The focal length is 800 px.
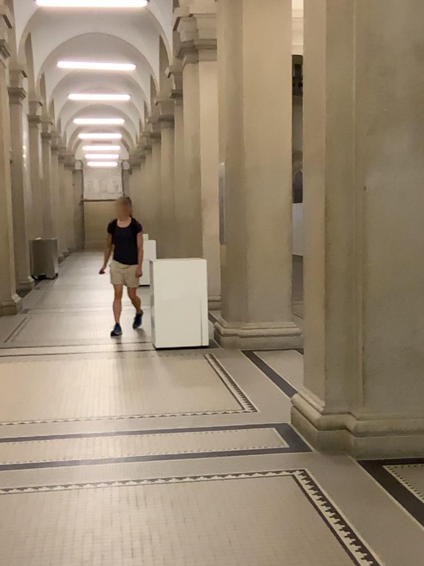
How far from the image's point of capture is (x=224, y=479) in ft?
14.6

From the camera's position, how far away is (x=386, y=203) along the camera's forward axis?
15.8 feet

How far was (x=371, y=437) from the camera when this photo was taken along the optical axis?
15.8 ft

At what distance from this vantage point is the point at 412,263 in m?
4.86

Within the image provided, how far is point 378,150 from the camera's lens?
190 inches

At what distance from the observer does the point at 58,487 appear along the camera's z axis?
435 cm

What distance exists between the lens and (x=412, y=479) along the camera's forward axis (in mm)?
4405

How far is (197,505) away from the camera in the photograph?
405 centimetres
